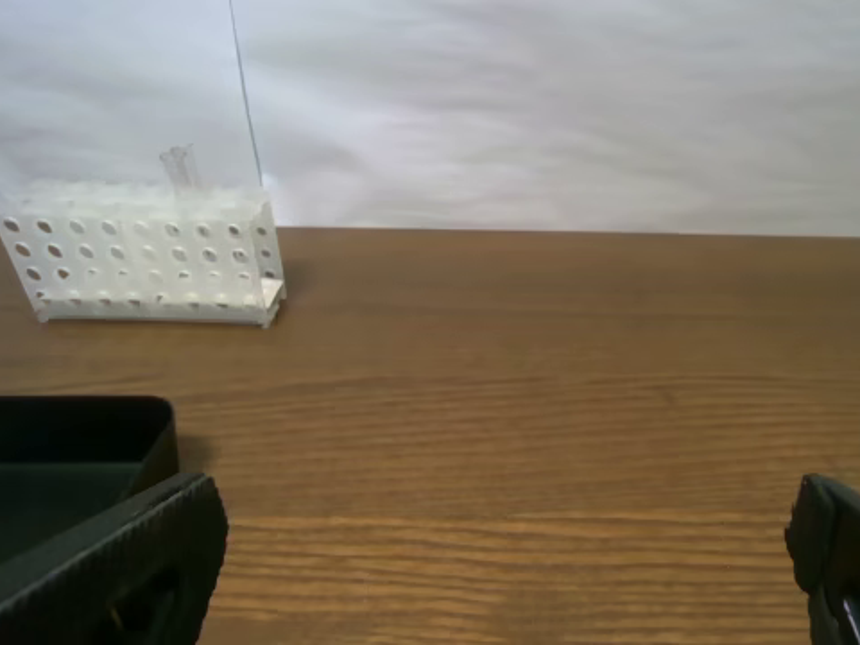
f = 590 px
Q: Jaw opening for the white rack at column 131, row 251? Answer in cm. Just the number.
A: 10.1
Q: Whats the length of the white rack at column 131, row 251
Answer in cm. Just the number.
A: 19.1
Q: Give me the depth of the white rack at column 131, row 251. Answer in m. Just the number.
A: 0.427
